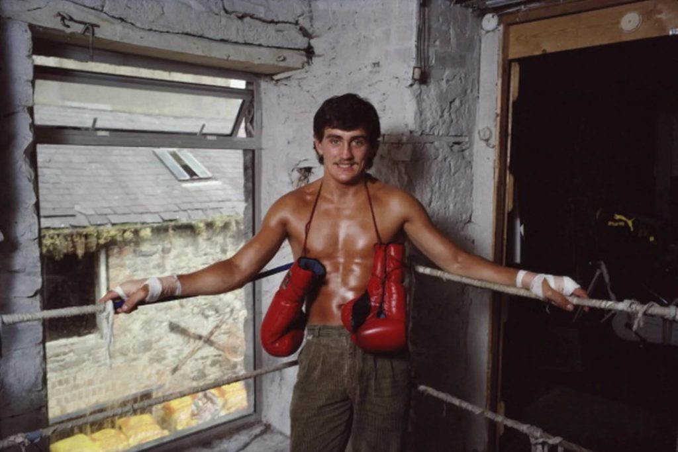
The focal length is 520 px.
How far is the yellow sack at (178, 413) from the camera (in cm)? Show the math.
Edges: (178, 397), (178, 430)
Actual size ≈ 24.6 cm
Size in the image = 430 − 397 = 33 px
Distance from the camera = focal length × actual size ÷ size in the image = 520 × 24.6 ÷ 33 = 387.6 cm
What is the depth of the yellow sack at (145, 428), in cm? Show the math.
Edges: (127, 443), (167, 430)
Actual size ≈ 29.0 cm
Size in the image = √((167 − 127)² + (443 − 430)²) = 42 px
Distance from the camera = focal length × actual size ÷ size in the image = 520 × 29.0 ÷ 42 = 359.0 cm
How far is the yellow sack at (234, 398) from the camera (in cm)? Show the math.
Edges: (232, 383), (238, 410)
Actual size ≈ 21.9 cm
Size in the image = √((238 − 232)² + (410 − 383)²) = 28 px
Distance from the camera = focal length × actual size ÷ size in the image = 520 × 21.9 ÷ 28 = 406.7 cm
